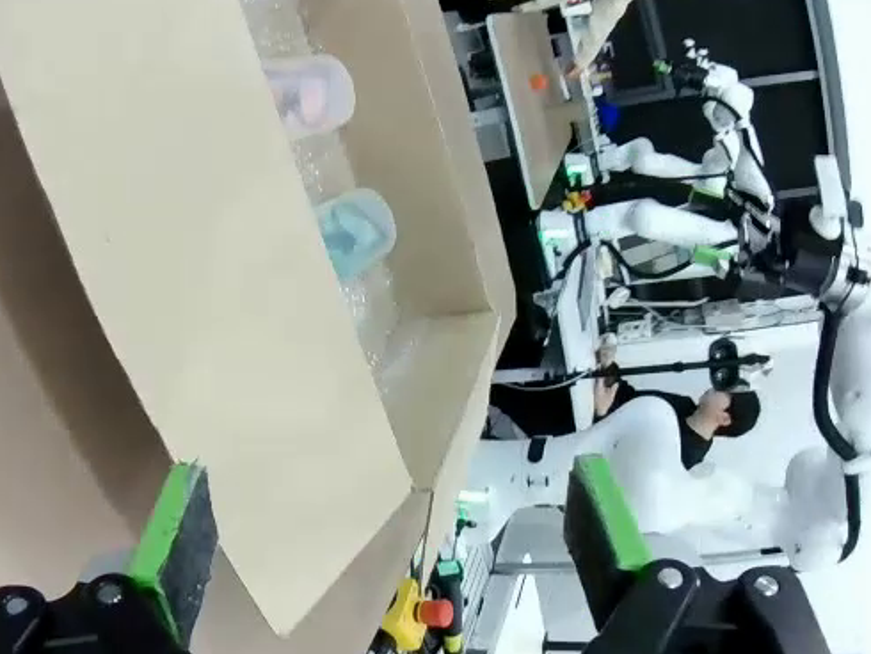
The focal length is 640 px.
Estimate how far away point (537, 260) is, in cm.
219.1
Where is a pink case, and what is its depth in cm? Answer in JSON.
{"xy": [308, 89], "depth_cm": 46.8}
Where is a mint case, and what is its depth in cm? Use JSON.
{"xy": [356, 233], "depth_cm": 51.2}
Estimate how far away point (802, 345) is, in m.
4.203
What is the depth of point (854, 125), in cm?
342.0
